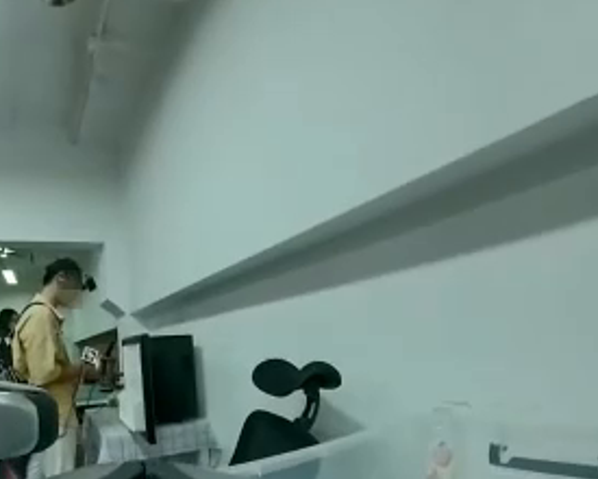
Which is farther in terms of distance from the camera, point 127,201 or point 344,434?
point 127,201

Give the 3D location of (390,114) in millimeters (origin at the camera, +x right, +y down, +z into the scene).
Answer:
(225, -293, 838)

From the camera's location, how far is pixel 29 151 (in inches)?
88.52

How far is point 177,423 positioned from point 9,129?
2883 millimetres

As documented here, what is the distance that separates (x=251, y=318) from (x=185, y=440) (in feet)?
2.42

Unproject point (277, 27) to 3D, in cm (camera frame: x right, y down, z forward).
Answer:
(-2.4, -75.2, 115.8)

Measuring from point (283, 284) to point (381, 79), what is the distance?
76.8cm

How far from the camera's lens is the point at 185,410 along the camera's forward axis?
1.55 m

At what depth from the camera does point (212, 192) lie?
1.47 metres

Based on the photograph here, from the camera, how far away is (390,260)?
0.99 m

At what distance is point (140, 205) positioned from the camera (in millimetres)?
2273

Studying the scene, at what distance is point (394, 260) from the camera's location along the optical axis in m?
0.98

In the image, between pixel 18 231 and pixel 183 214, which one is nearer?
pixel 183 214

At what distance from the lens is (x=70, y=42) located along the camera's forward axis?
1.83m

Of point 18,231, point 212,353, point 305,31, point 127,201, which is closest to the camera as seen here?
point 305,31

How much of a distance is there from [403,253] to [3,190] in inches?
112.78

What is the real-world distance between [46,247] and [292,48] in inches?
96.94

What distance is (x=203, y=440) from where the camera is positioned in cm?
147.8

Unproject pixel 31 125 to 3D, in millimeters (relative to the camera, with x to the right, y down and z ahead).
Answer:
(-2271, -1200, 2323)

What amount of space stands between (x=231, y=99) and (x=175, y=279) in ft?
3.18

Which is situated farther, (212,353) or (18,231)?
(18,231)

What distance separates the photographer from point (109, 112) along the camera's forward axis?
2406mm

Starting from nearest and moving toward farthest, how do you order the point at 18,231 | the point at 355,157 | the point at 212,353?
1. the point at 355,157
2. the point at 212,353
3. the point at 18,231
